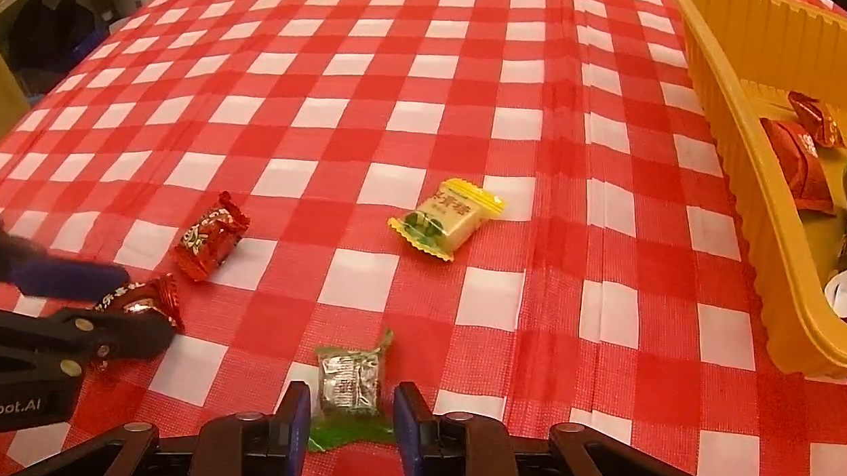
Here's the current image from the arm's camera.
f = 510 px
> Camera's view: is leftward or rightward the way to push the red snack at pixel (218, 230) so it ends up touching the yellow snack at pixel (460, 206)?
Rightward
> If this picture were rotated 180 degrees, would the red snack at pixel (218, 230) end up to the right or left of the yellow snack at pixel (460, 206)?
Right
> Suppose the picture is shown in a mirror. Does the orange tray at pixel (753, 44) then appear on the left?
Yes
